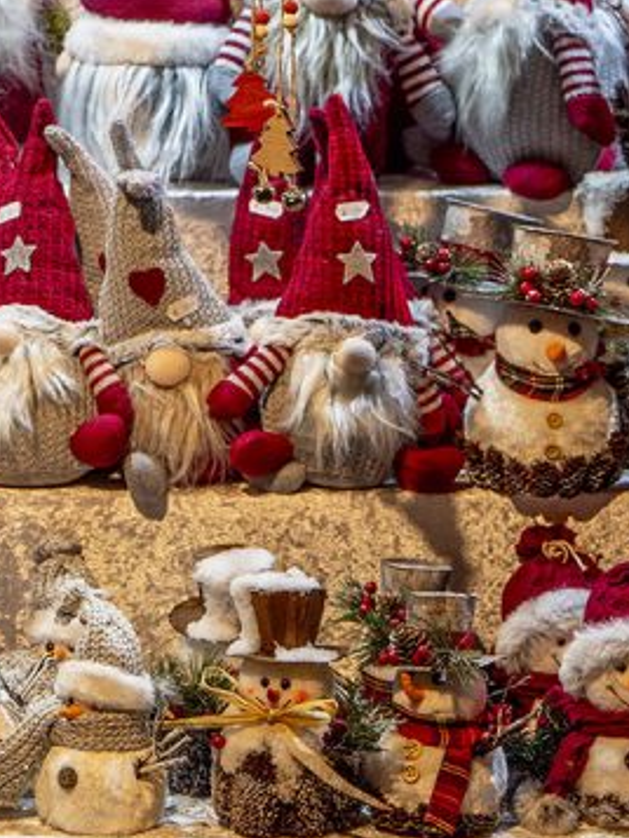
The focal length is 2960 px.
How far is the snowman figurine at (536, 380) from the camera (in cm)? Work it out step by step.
Edges: (545, 227), (545, 499)
Physical span ≈ 34.5 cm
Span in pixels = 499 - 227 = 272 px
Distance = focal length · physical span / span in pixels = 2960 · 34.5 / 272 = 375.4 cm
